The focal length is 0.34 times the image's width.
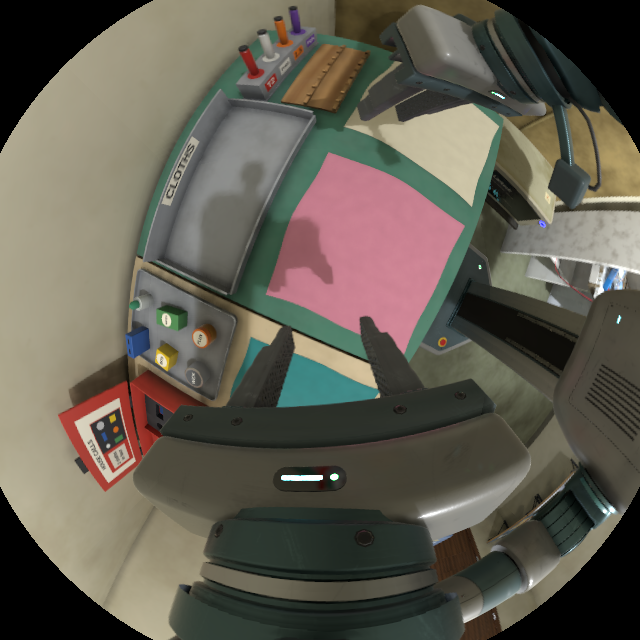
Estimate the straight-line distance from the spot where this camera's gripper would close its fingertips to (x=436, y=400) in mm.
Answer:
147

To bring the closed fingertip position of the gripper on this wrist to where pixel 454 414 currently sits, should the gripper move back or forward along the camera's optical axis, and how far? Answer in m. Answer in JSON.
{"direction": "back", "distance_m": 0.151}

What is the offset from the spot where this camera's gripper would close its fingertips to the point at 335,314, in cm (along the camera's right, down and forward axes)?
(1.8, -2.1, 13.2)

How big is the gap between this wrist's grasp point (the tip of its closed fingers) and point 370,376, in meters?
0.203

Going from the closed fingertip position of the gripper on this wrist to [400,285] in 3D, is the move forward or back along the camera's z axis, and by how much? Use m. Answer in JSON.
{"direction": "forward", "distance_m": 0.114}

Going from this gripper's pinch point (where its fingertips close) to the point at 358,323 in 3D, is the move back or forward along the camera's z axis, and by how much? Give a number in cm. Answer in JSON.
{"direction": "forward", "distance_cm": 13.5}

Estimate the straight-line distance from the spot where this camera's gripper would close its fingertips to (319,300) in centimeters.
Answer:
13.4

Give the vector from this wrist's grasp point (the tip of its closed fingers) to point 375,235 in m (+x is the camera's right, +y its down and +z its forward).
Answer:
(0.077, -0.139, 0.095)

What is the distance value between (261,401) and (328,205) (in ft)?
0.940

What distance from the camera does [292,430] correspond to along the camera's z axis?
0.065 m

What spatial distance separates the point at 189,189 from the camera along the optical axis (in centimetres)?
28.3

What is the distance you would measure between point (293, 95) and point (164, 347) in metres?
0.526

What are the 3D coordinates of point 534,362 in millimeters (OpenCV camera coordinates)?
(592, 117, 383)

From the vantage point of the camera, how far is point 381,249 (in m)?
0.308

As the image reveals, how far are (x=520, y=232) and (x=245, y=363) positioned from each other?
5.013 ft

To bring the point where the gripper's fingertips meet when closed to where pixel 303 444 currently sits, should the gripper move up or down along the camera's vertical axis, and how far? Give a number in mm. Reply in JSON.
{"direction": "down", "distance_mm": 26}

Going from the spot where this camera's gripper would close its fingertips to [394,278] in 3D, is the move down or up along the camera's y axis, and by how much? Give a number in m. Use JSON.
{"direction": "up", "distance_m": 0.077}

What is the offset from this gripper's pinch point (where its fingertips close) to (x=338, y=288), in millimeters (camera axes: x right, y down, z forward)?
(22, -60, 121)

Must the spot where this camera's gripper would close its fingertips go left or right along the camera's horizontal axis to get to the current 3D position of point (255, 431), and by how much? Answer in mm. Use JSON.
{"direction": "left", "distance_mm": 28}

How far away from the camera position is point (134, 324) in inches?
14.16
